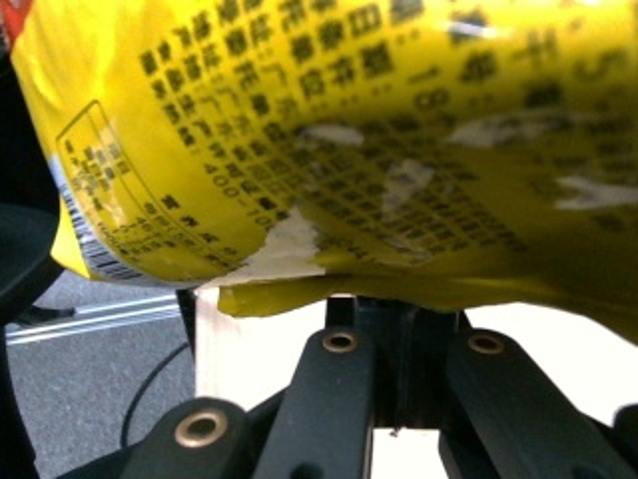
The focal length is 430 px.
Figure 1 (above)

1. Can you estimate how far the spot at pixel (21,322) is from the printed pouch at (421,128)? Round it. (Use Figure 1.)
approximately 141 cm
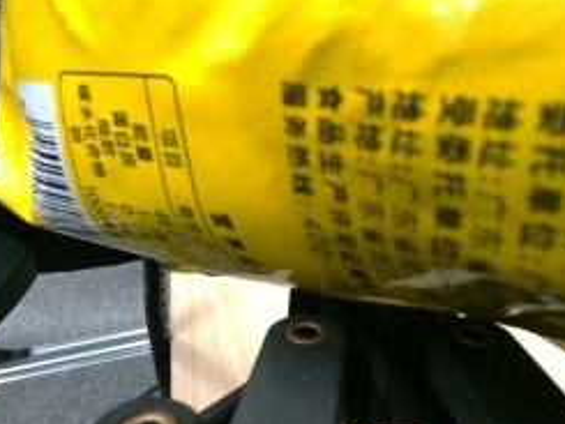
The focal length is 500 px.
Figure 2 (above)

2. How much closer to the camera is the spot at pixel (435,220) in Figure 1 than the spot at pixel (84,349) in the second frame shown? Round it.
113 cm
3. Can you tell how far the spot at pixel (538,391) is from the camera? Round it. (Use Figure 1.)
approximately 6 cm
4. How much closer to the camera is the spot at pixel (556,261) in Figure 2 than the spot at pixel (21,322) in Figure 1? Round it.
113 cm
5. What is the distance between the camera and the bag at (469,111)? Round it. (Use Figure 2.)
approximately 5 cm
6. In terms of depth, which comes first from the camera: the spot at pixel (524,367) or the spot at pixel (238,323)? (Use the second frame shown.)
the spot at pixel (524,367)
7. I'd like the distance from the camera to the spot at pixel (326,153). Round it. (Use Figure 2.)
approximately 6 cm
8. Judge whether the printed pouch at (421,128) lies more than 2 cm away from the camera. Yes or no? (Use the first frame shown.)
yes
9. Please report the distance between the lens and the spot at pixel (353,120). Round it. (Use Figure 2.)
approximately 6 cm
